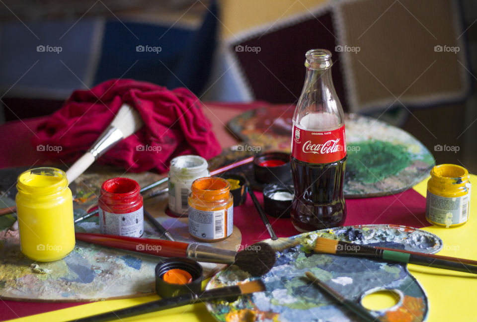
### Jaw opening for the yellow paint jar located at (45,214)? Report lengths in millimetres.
53 mm.

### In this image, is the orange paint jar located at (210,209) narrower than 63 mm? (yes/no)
Yes.

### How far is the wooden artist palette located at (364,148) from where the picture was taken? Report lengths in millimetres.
1061 mm.

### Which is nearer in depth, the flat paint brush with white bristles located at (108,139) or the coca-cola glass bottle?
The coca-cola glass bottle.

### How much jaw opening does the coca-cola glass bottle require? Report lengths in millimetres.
55 mm.

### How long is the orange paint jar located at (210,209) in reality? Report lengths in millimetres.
66 mm.

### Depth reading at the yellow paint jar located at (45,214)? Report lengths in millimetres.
814 mm.

